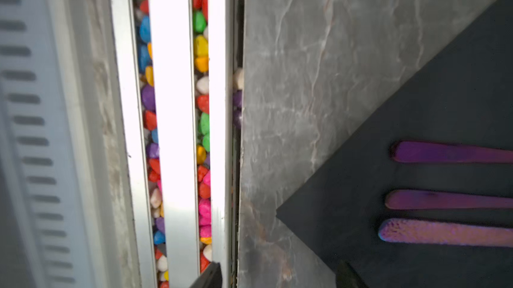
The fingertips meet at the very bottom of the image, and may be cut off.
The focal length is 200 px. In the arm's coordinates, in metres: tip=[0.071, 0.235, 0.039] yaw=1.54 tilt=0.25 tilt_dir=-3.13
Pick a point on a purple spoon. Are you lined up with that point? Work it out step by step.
Purple spoon: at (407, 151)
Where the gripper would land: (276, 237)
Offset right in the picture ≈ 0.069 m
Offset up in the picture ≈ 0.050 m
Picture right, in the arm's axes = (cos(yaw), sin(yaw)) = (cos(1.54), sin(1.54)) = (0.031, 1.000)
Picture up, in the arm's axes = (-sin(yaw), cos(yaw)) = (-1.000, 0.031)
Move = offset right * picture right + offset up * picture up = 0.069 * (0.031, 1.000) + 0.050 * (-1.000, 0.031) = (-0.048, 0.071) m
Target = tip + move = (0.071, 0.235) + (-0.048, 0.071) = (0.023, 0.306) m
Distance to move = sqrt((-0.048)^2 + 0.071^2) = 0.086 m
Lined up (within 0.02 m)? 0.086 >= 0.02, so no
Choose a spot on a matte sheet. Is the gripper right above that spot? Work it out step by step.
Matte sheet: at (483, 96)
Where the gripper would land: (276, 237)
Offset right in the picture ≈ 0.105 m
Offset up in the picture ≈ 0.076 m
Picture right, in the arm's axes = (cos(yaw), sin(yaw)) = (cos(1.54), sin(1.54)) = (0.031, 1.000)
Picture up, in the arm's axes = (-sin(yaw), cos(yaw)) = (-1.000, 0.031)
Move = offset right * picture right + offset up * picture up = 0.105 * (0.031, 1.000) + 0.076 * (-1.000, 0.031) = (-0.073, 0.107) m
Target = tip + move = (0.071, 0.235) + (-0.073, 0.107) = (-0.002, 0.342) m
Distance to move = sqrt((-0.073)^2 + 0.107^2) = 0.130 m
Lined up (within 0.02 m)? 0.130 >= 0.02, so no
